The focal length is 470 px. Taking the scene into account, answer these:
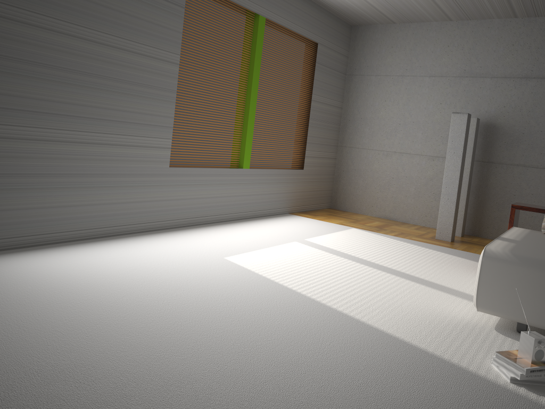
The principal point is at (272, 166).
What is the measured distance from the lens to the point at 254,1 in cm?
574

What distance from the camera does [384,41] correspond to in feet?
25.2

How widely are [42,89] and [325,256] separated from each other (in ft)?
9.51

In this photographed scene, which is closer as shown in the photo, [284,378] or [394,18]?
[284,378]

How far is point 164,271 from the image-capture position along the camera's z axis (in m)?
3.54

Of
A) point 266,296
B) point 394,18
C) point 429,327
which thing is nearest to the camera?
point 429,327

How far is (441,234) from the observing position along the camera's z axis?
20.4 ft

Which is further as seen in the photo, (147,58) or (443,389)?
(147,58)

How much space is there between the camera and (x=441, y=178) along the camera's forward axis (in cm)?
715

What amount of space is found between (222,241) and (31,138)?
6.52 ft

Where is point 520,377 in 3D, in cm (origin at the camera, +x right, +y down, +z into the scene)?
(122, 104, 232)

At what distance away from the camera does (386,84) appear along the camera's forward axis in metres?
7.65

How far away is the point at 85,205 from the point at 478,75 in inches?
222

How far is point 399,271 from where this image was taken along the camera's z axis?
4329 millimetres

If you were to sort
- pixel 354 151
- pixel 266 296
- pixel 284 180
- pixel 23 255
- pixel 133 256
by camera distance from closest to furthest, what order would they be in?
pixel 266 296
pixel 23 255
pixel 133 256
pixel 284 180
pixel 354 151

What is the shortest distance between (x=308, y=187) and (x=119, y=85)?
386cm

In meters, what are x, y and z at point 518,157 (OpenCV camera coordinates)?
(3.43, -0.12, 6.56)

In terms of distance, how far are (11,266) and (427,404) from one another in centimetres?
278

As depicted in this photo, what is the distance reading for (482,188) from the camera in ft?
22.4

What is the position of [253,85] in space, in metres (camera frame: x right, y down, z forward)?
(-0.24, -1.03, 5.94)

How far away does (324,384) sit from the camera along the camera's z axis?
2133 mm

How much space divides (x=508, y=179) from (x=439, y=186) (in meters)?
0.96

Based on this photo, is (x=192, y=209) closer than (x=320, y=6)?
Yes
